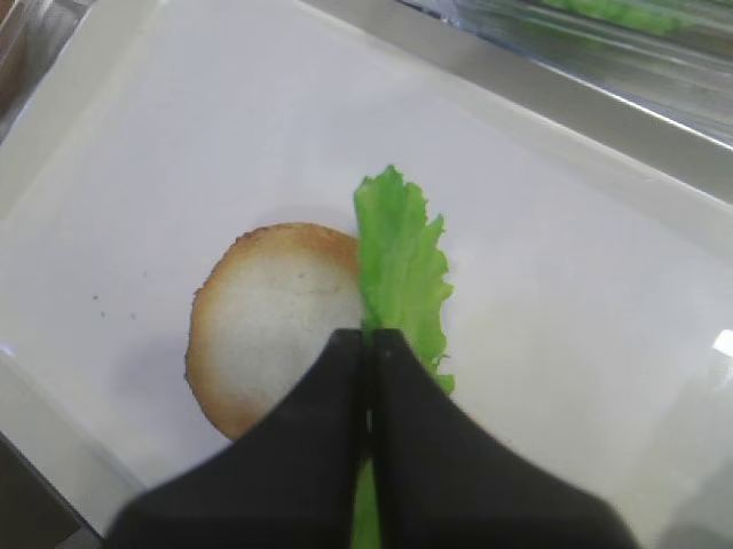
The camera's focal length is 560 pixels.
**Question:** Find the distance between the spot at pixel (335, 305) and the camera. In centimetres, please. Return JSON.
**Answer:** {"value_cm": 22}

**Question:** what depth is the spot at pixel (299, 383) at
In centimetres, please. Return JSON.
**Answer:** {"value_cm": 9}

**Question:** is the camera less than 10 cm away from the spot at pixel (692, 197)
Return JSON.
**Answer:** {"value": false}

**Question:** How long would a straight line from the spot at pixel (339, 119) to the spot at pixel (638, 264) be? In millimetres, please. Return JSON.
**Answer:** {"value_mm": 142}

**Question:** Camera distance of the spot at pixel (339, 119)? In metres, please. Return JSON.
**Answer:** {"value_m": 0.26}

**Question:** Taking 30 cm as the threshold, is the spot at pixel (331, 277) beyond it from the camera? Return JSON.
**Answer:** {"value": false}

